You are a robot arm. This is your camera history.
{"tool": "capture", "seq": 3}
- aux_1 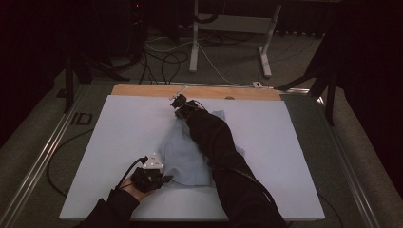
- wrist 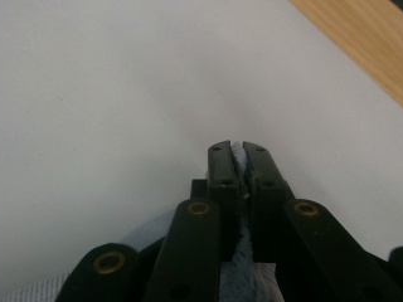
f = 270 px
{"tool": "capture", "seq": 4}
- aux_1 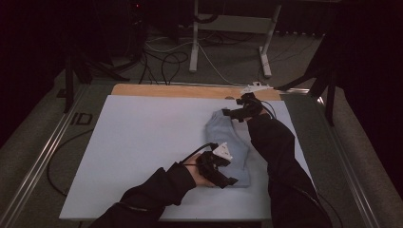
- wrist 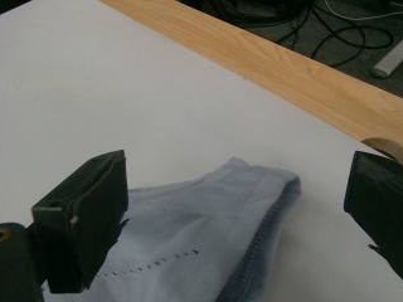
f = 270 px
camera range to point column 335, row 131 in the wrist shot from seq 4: 0.245m
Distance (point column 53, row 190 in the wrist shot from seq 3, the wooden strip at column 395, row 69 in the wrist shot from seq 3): 0.232m
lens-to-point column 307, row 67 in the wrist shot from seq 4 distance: 0.328m
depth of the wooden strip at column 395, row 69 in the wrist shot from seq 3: 0.194m
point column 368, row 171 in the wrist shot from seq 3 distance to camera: 0.143m
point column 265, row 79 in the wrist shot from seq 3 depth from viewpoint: 0.156m
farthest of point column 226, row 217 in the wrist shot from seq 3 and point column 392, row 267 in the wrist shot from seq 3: Point column 226, row 217 in the wrist shot from seq 3
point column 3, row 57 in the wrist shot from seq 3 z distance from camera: 0.144m
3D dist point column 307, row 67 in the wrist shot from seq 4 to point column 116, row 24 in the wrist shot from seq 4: 0.269m
